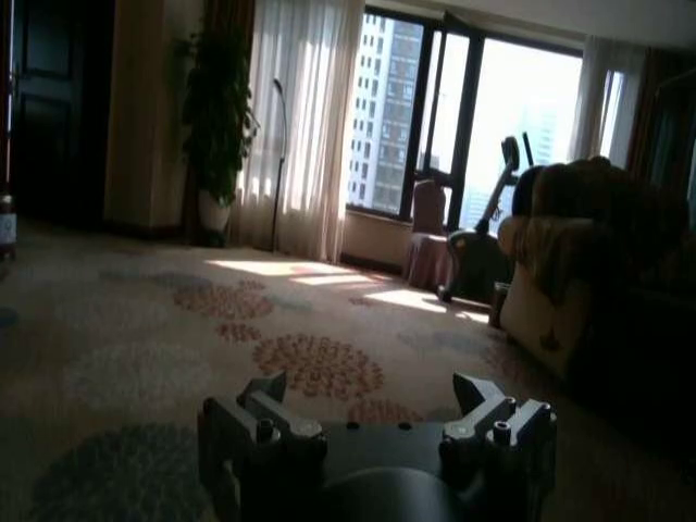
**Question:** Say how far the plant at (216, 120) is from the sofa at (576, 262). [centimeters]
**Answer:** Estimated: 299.7 cm.

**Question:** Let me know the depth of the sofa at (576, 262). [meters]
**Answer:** Depth: 1.632 m.

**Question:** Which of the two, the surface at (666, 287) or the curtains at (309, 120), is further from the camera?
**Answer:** The curtains at (309, 120), I'd say.

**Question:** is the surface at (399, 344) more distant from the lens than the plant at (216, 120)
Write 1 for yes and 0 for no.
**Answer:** 0

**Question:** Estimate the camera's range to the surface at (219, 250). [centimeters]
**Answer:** That's 346.6 cm.

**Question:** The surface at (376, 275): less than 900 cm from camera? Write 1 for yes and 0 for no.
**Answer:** 1

